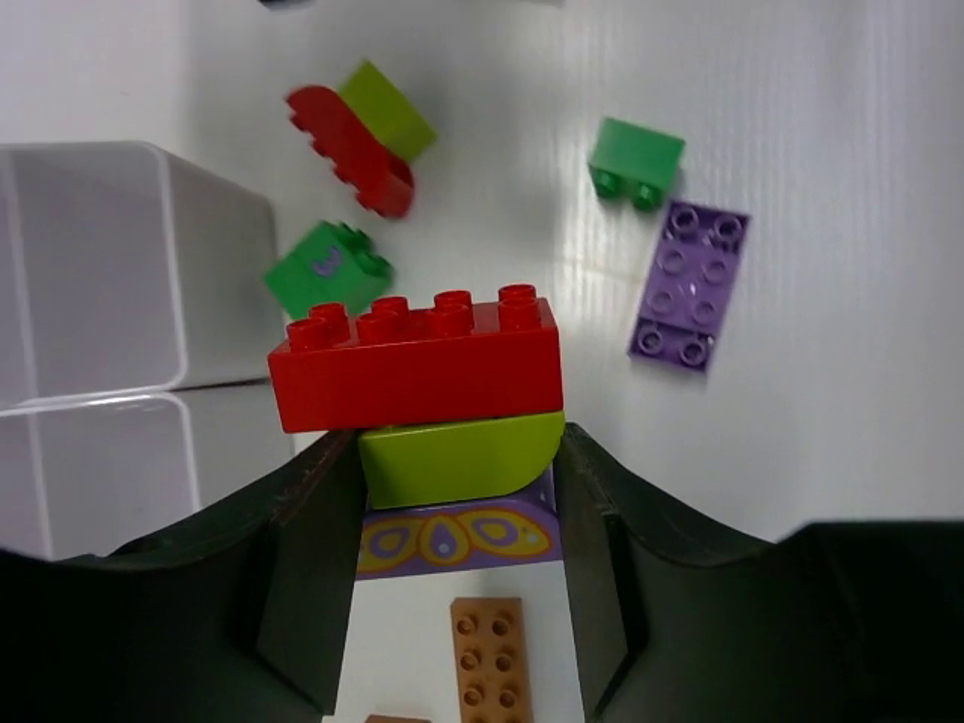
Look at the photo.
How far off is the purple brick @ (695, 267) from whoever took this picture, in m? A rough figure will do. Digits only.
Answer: 0.23
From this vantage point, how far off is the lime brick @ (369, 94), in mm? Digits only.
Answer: 243
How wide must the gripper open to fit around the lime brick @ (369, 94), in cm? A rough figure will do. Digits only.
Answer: 2
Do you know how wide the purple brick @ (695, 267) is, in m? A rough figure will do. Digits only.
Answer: 0.03
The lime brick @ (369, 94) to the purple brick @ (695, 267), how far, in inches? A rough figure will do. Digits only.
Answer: 6
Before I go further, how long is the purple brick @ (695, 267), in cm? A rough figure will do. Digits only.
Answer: 6
